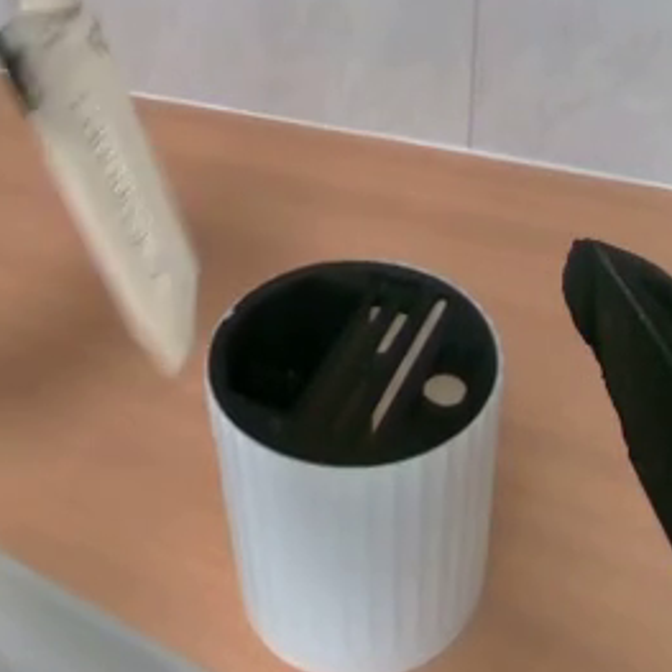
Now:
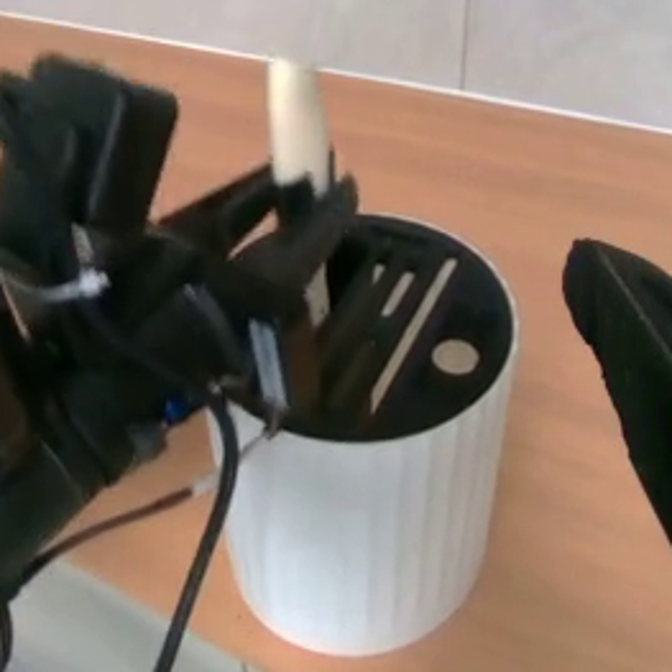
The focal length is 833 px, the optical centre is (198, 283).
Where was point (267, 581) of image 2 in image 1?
[269, 601]
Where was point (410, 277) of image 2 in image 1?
[403, 317]
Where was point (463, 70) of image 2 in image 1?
[471, 127]
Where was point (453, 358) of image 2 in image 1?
[443, 391]
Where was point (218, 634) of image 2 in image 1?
[225, 666]
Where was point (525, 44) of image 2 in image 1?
[528, 104]
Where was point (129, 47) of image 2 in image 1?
[151, 108]
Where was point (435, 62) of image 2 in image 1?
[443, 122]
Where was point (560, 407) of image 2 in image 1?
[563, 450]
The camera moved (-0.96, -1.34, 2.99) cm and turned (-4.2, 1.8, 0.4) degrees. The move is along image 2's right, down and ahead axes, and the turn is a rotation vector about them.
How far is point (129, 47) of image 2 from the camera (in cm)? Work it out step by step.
Match in image 1: (151, 108)
Lens distortion: small
Corrected for the turn = (151, 108) rotated by (4.2, -1.8, -0.4) degrees = (122, 43)
Disparity in x = 122 - 129 = -7 px, too small to triangulate
Estimated depth ≈ 101.7 cm
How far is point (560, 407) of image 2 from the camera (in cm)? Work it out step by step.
Match in image 1: (563, 450)
Lens distortion: small
Corrected for the turn = (563, 450) rotated by (4.2, -1.8, -0.4) degrees = (529, 383)
Disparity in x = 529 - 560 = -31 px
Pixels from centre = 529 - 198 = 331 px
Depth = (focal length · move right - pixels from centre · move ahead) / disparity = (833 · (-0.96) - 331 · 2.99) / (-31) = (-799.68 - 989.69) / (-31) = -1789.37 / (-31) = 57.7 cm
